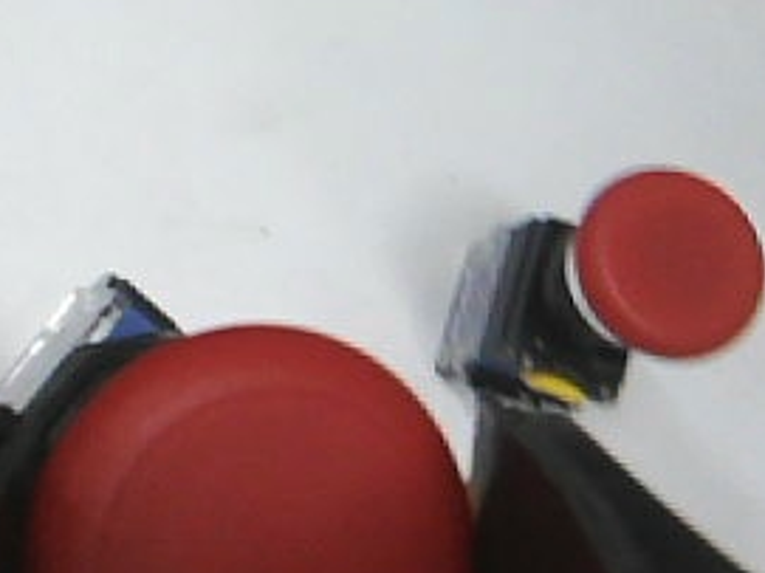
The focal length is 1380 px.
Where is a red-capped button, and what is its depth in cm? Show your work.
Pixel: (249, 529)
Edges: (26, 570), (470, 570)
Apparent size = 470 - 26 = 444 px
Real size ≈ 3.7 cm
Depth = focal length · real size / apparent size = 1380 · 3.7 / 444 = 11.5 cm
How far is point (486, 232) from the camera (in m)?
0.330
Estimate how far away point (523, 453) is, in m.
0.110
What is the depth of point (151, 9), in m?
0.324
